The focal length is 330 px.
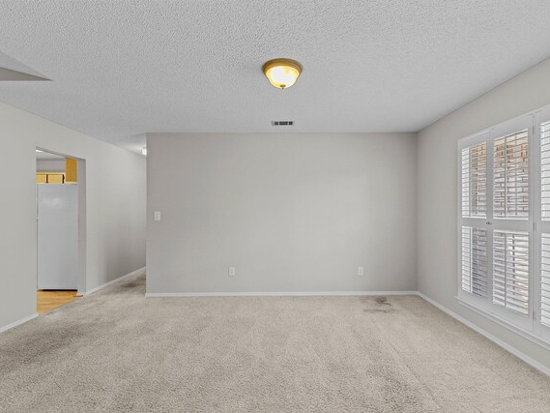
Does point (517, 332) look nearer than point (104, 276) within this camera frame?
Yes

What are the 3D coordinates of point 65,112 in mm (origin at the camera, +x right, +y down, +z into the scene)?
(-2508, -1122, 4015)

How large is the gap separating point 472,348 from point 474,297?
26.5 inches

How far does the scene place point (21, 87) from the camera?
10.6 feet

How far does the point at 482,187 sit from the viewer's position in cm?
335

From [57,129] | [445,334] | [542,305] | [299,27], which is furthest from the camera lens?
[57,129]

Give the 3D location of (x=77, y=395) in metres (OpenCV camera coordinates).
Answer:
(-1.38, 1.32, 2.35)

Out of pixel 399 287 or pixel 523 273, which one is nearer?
pixel 523 273

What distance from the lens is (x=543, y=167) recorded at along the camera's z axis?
8.35 feet

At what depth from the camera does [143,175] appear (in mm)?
7085

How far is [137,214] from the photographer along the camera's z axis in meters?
6.81

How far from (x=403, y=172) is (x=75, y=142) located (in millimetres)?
4909

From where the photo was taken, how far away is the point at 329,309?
14.1 feet

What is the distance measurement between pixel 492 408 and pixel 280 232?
3358mm

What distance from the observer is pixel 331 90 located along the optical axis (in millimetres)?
3237

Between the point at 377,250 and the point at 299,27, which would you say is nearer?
the point at 299,27

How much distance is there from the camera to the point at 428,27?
2104 millimetres

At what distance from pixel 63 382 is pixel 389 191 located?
4.45m

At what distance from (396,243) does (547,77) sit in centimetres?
296

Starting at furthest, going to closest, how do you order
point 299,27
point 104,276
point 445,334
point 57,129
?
point 104,276 → point 57,129 → point 445,334 → point 299,27

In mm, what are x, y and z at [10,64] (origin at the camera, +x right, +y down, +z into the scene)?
(-2259, -1213, 2875)

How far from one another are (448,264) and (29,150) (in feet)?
17.4

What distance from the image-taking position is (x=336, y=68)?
2.72m
